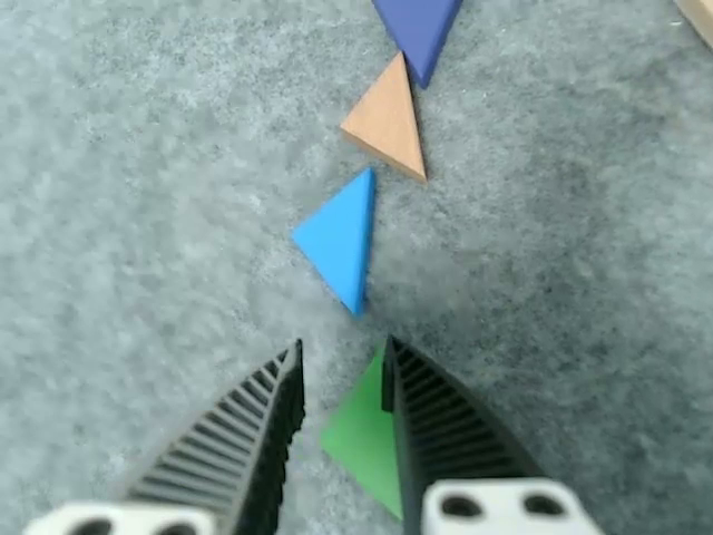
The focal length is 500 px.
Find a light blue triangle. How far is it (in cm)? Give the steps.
Pixel: (332, 239)
Edges: (293, 235), (370, 242)
Size in the image = √((370 - 293)² + (242 - 235)²) = 77 px
Actual size ≈ 2.7 cm
Distance = focal length · actual size / size in the image = 500 · 2.7 / 77 = 17.5 cm
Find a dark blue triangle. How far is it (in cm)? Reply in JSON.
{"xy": [419, 25], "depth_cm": 17.3}
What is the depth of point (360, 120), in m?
0.168
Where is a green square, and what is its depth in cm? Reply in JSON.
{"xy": [358, 435], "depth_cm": 14.2}
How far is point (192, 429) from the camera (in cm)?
9.3
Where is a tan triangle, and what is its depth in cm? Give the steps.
Pixel: (380, 123)
Edges: (342, 129), (415, 116)
Size in the image = √((415 - 342)² + (129 - 116)²) = 74 px
Actual size ≈ 2.5 cm
Distance = focal length · actual size / size in the image = 500 · 2.5 / 74 = 16.9 cm
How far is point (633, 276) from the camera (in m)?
0.138
